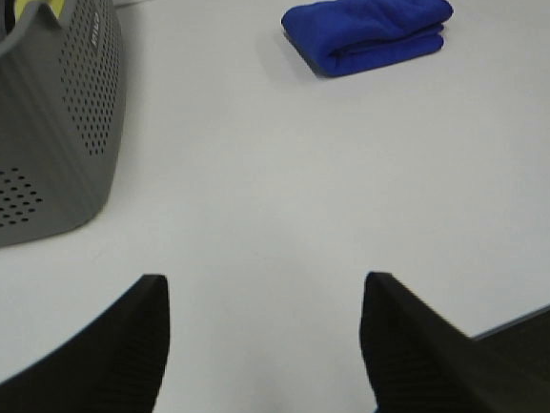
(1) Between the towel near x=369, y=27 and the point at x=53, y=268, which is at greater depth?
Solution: The towel near x=369, y=27
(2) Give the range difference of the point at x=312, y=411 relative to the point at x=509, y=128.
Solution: Around -14.6 centimeters
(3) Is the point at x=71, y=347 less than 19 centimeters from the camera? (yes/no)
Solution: Yes
